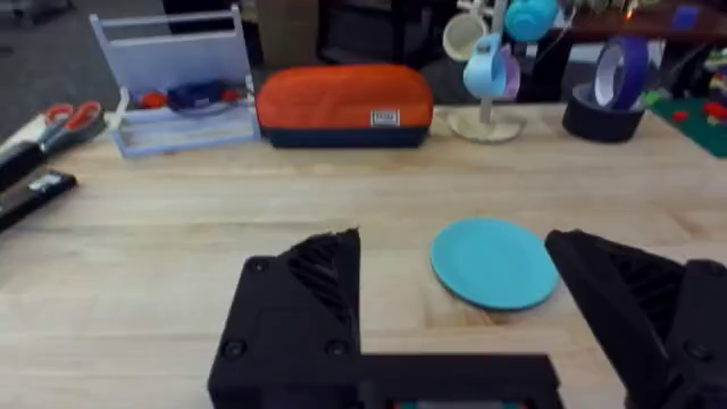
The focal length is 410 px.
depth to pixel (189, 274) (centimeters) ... 38.9
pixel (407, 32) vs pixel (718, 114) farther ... pixel (407, 32)
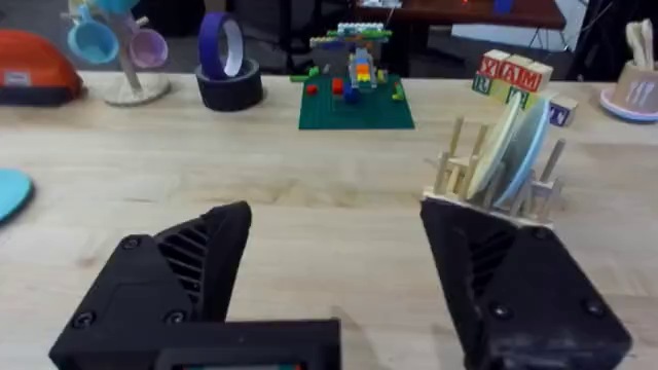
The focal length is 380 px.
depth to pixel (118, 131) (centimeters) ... 51.7
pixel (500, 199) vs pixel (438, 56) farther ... pixel (438, 56)
